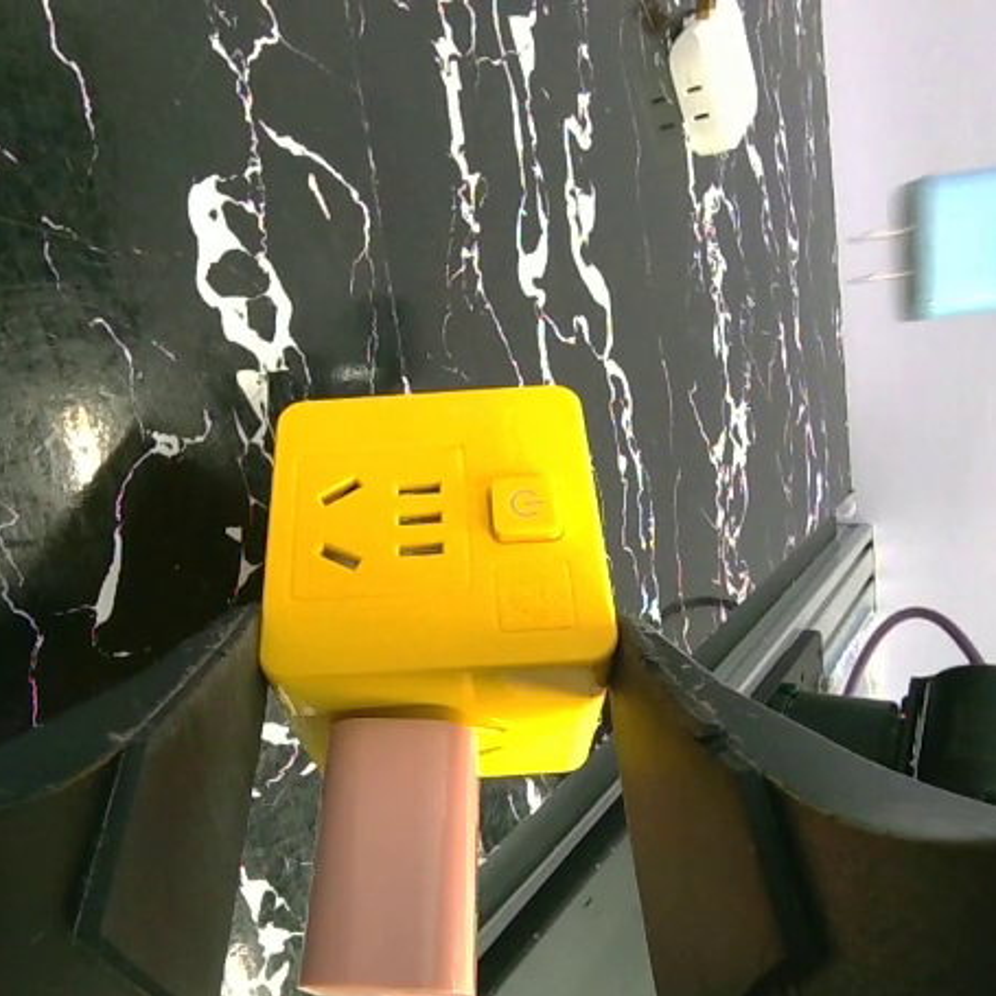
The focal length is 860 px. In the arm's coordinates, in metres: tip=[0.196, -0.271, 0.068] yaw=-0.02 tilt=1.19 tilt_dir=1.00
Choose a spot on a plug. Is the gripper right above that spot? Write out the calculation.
Plug: pixel (436, 646)
Spot straight below the gripper: (441, 644)
Offset right in the picture ~ -0.009 m
Offset up in the picture ~ 0.001 m
Picture right, in the arm's axes = (cos(yaw), sin(yaw)) = (cos(-0.02), sin(-0.02)) = (1.000, -0.020)
Picture up, in the arm's axes = (-sin(yaw), cos(yaw)) = (0.020, 1.000)
Move = offset right * picture right + offset up * picture up = -0.009 * (1.000, -0.020) + 0.001 * (0.020, 1.000) = (-0.009, 0.001) m
Target = tip + move = (0.196, -0.271) + (-0.009, 0.001) = (0.187, -0.270) m
Length of the move = sqrt((-0.009)**2 + 0.001**2) = 0.009 m
Lined up (within 0.02 m)? 0.009 < 0.02, so yes
